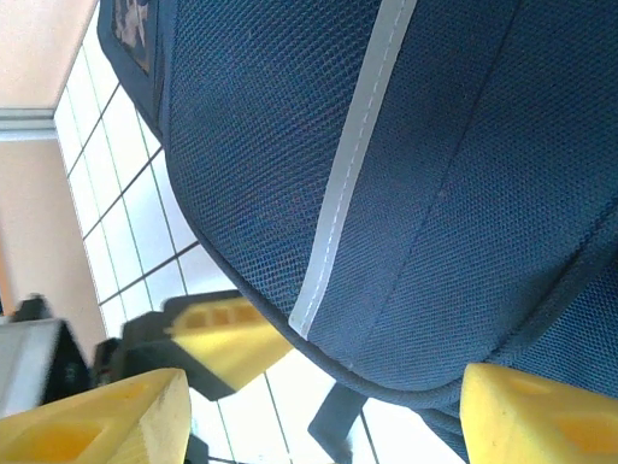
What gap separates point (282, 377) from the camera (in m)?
0.359

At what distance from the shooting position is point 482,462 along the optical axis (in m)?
0.083

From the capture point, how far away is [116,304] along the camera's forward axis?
25.10 inches

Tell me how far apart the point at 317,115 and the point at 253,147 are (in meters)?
0.029

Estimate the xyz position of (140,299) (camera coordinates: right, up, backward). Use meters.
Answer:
(-0.199, -0.079, -0.566)

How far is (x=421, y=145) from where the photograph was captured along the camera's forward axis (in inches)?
4.38

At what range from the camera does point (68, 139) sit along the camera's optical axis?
688 millimetres

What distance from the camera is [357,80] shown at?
11.7cm

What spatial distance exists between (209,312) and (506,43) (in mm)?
179

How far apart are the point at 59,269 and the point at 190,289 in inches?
15.72

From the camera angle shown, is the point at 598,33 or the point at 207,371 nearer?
the point at 598,33

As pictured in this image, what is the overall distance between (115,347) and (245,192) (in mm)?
124

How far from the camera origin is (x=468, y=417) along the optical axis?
0.090m

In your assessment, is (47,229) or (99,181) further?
(47,229)

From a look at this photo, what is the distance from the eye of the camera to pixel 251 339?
22.5 cm

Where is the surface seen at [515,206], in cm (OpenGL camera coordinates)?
(4.5, 0.6, -10.2)

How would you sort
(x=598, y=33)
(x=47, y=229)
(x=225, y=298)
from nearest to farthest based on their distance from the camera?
1. (x=598, y=33)
2. (x=225, y=298)
3. (x=47, y=229)

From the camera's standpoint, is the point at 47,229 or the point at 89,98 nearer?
the point at 89,98

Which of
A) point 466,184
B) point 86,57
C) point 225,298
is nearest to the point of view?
point 466,184

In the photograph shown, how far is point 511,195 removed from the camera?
10.2cm

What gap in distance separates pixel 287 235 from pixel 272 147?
28mm

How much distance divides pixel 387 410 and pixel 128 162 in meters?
0.388

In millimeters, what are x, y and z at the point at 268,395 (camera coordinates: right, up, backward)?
(-32, -129, -380)
